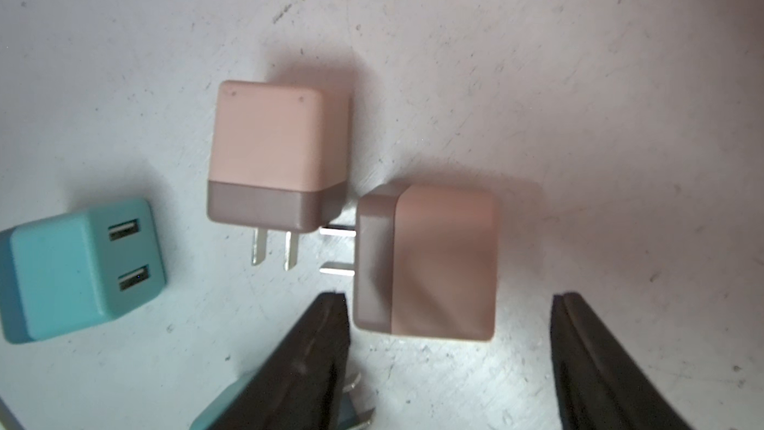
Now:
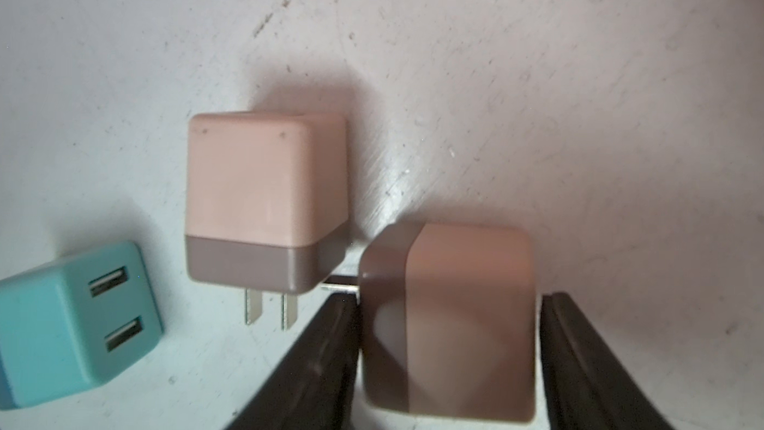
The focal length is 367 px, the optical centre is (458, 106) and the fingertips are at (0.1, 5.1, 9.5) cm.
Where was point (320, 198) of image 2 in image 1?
[327, 155]
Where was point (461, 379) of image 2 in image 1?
[436, 306]
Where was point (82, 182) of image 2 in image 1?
[100, 144]
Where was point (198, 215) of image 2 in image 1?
[221, 164]
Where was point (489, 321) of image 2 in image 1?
[460, 262]
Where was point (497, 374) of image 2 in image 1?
[465, 302]
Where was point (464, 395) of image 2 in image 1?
[437, 318]
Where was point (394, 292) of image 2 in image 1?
[384, 235]
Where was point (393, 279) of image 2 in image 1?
[384, 225]
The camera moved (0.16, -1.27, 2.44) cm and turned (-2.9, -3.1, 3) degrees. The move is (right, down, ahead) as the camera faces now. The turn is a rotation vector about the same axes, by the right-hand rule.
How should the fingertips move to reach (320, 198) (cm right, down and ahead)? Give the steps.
Match in image 1: (327, 155)
Lens distortion: small
Without the rotation = (327, 155) rotated by (2.9, 3.1, -3) degrees = (352, 142)
Parallax in y = 142 - 198 = -56 px
Pixels from centre = 142 - 106 = 36 px
Depth = (focal length * move down - pixels from centre * move ahead) / parallax = (367 * (-1.27) - 36 * 2.44) / (-56) = (-466.09 - 87.84) / (-56) = -553.93 / (-56) = 9.9 cm
Right of the camera: about -3.7 cm
Down from the camera: about 2.3 cm
From the fingertips = (right, down, depth) - fingertips = (-3.7, 2.3, 9.9) - (0.1, 5.1, 9.5) = (-3.8, -2.8, 0.4) cm
Between the fingers? no
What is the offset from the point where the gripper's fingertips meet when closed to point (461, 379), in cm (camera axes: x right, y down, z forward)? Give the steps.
Match in image 1: (436, 306)
Lens distortion: small
Without the rotation = (436, 306) rotated by (2.9, 3.1, -3) degrees = (466, 283)
Parallax in y = 283 - 379 = -96 px
Pixels from centre = 283 - 106 = 177 px
Depth = (focal length * move down - pixels from centre * move ahead) / parallax = (367 * (-1.27) - 177 * 2.44) / (-96) = (-466.09 - 431.88) / (-96) = -897.97 / (-96) = 9.4 cm
Right of the camera: about 0.1 cm
Down from the camera: about 6.5 cm
From the fingertips = (right, down, depth) - fingertips = (0.1, 6.5, 9.4) - (0.1, 5.1, 9.5) = (0.0, 1.4, -0.1) cm
Between the fingers? maybe
